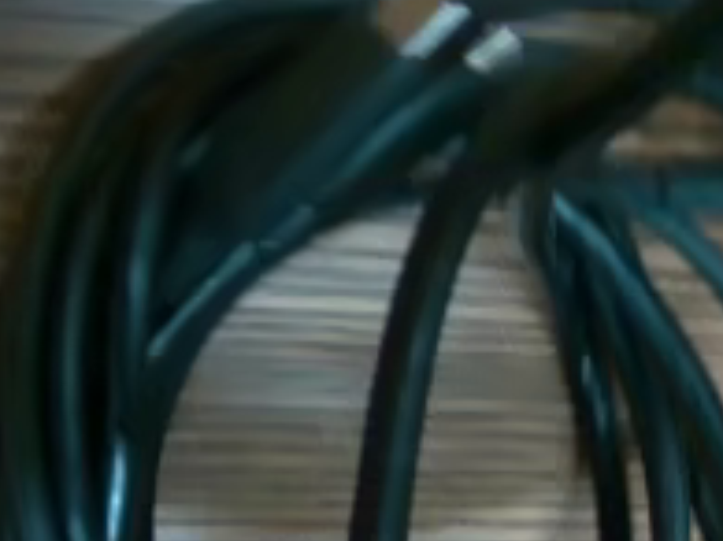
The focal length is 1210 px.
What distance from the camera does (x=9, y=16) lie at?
0.143 m

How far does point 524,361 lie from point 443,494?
2.2 centimetres

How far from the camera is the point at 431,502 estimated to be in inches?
6.66

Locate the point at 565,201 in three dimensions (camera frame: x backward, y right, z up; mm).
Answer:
(-156, 26, 9)

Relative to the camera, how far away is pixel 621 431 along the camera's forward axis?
0.170 m

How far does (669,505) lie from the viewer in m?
0.164

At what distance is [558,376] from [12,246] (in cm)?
7.5

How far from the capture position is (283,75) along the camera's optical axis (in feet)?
0.482

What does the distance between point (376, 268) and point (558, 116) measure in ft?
0.099

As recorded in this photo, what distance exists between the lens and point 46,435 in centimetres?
13.2

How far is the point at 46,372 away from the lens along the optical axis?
0.135 metres

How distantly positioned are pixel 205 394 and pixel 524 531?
2.05 inches

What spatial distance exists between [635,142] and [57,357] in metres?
0.079

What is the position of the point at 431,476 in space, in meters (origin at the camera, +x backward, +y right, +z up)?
(-0.168, 0.010, -0.029)

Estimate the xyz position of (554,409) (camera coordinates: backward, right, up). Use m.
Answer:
(-0.169, 0.027, -0.020)

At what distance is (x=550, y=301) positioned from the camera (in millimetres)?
163

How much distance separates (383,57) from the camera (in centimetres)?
14.5

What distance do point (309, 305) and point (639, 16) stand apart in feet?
0.186
